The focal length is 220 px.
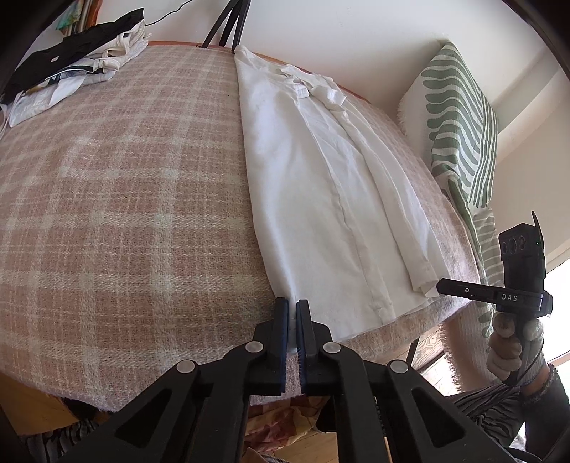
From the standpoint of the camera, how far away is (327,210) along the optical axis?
0.17m

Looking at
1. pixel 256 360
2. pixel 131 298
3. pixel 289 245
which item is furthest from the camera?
pixel 289 245

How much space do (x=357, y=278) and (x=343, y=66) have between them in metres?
0.64

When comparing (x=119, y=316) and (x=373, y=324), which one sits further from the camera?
(x=373, y=324)

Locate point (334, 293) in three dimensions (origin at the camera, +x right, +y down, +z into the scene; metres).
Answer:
(0.032, 0.032, 0.144)

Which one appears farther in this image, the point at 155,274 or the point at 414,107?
the point at 414,107

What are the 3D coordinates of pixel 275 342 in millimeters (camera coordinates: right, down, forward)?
(-4, 38, 81)

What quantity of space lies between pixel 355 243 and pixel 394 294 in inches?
2.40

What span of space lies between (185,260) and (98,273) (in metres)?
0.05

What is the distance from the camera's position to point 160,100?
0.17 meters

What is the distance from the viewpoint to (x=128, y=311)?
0.09 m

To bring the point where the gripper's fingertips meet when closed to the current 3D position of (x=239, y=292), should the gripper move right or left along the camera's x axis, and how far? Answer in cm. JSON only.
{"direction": "left", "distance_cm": 2.7}

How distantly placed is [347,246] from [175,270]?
0.402 feet

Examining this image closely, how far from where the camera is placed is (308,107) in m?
0.27

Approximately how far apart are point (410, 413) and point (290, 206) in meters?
0.14

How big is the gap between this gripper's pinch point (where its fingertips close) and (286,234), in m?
0.05

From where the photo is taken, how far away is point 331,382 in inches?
2.45

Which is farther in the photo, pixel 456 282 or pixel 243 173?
pixel 456 282

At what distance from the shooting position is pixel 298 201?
16.6 cm

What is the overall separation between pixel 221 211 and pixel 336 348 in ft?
0.36

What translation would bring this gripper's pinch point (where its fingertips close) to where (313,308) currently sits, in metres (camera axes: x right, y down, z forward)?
(0.017, 0.004, 0.001)

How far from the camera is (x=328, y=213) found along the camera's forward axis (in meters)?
0.17

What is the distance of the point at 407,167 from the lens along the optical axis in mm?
363

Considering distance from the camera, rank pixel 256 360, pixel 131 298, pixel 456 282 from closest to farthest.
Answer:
pixel 256 360
pixel 131 298
pixel 456 282

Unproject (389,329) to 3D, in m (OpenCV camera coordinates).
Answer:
(0.086, 0.070, 0.159)

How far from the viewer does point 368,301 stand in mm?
151

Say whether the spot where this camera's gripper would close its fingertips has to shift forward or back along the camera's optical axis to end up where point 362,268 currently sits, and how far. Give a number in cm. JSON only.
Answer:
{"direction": "forward", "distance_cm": 3.2}
